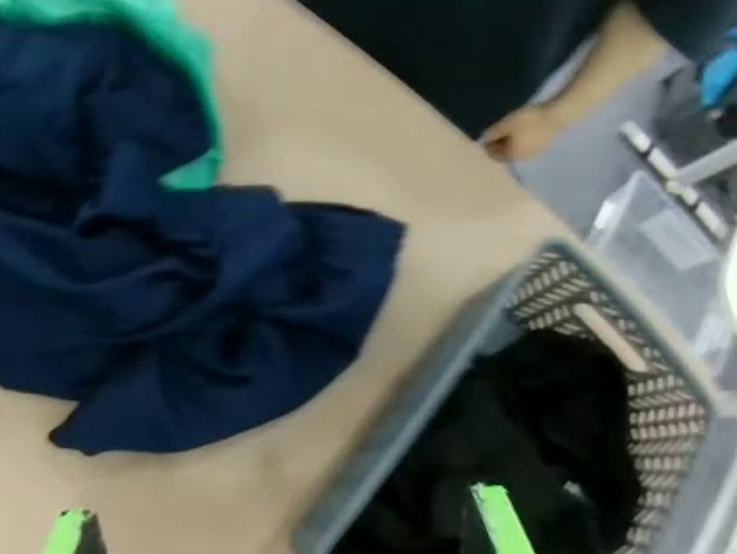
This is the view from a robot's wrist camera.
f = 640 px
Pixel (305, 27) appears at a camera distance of 597 mm.
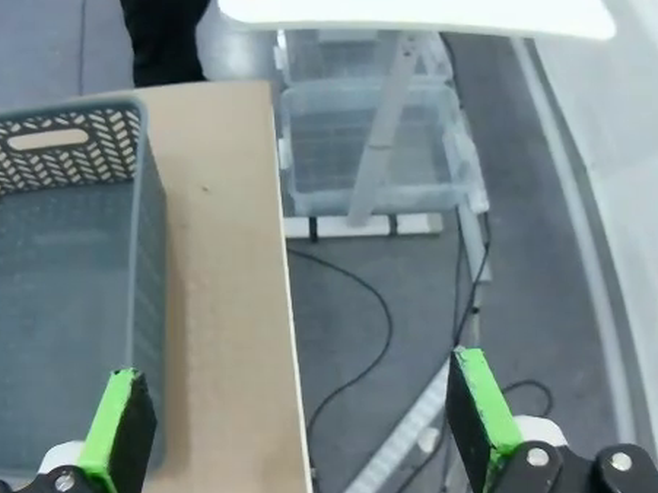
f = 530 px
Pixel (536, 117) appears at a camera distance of 1708 mm.
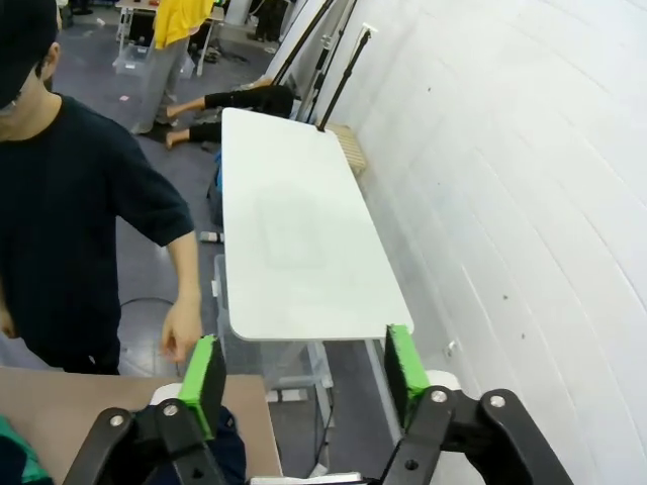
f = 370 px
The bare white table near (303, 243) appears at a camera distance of 1204 mm.
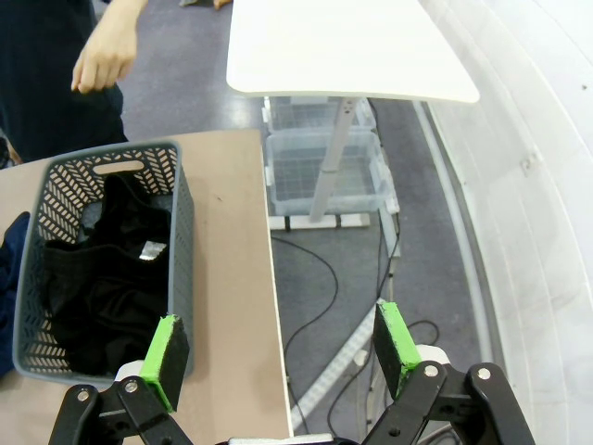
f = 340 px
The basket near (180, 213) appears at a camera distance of 387 mm.
